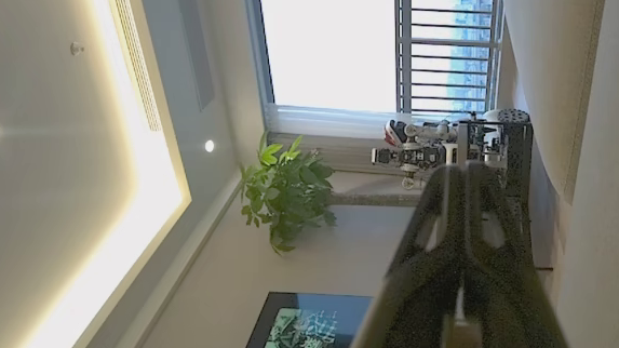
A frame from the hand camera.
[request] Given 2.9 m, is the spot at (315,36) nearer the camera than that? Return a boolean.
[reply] False
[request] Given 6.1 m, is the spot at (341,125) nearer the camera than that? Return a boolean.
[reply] True
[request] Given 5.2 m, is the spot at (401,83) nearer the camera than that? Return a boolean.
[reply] True
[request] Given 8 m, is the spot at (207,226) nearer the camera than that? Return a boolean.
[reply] True
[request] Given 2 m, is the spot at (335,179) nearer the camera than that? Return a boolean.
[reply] False
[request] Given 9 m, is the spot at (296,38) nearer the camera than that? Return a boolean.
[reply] True
